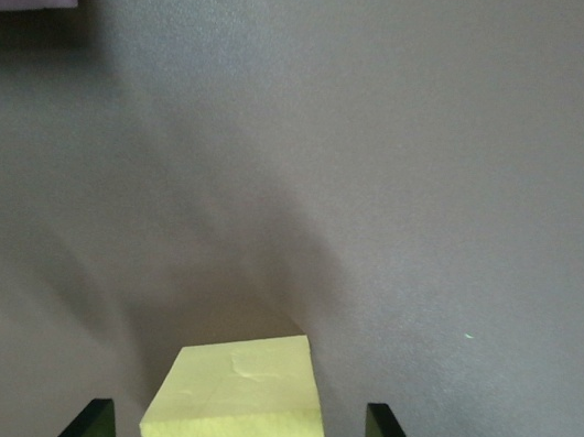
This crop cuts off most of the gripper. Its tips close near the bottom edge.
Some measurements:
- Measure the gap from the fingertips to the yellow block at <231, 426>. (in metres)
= 0.035
